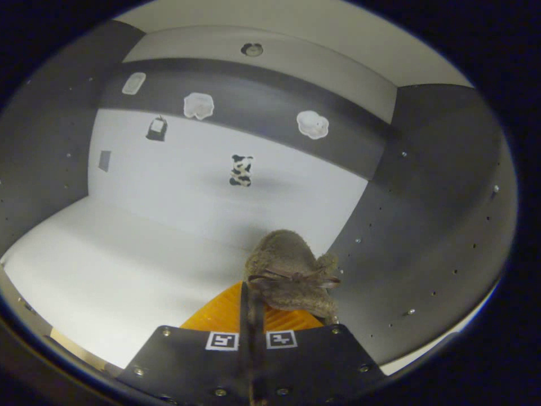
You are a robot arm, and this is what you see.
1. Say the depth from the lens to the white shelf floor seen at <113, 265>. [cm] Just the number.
16.0
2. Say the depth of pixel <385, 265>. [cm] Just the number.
18.2
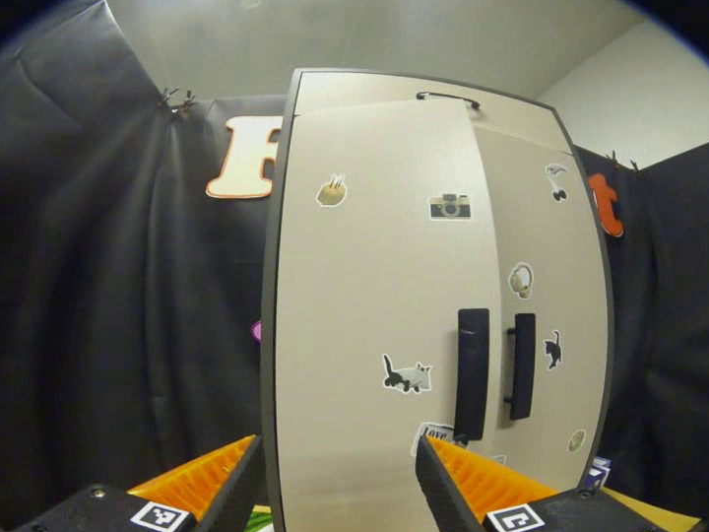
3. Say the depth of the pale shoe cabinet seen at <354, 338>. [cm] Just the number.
33.2
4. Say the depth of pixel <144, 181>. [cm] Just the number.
63.8
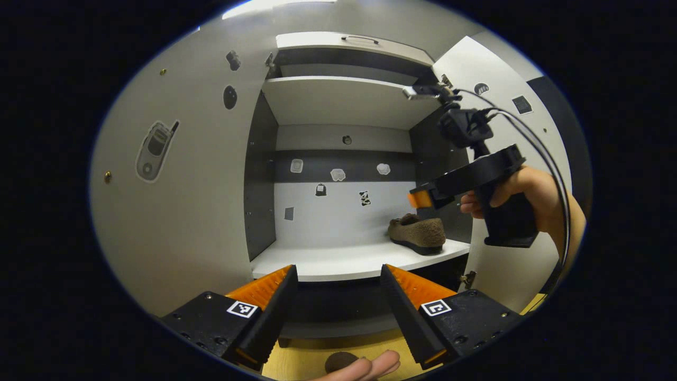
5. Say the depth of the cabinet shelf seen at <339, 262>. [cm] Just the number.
30.9
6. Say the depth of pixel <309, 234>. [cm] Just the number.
51.2
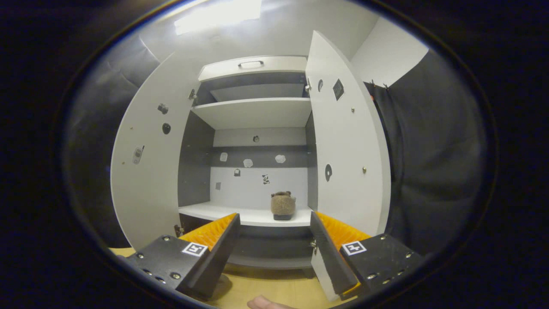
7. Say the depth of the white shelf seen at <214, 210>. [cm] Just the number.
44.5
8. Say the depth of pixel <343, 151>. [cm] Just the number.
21.8
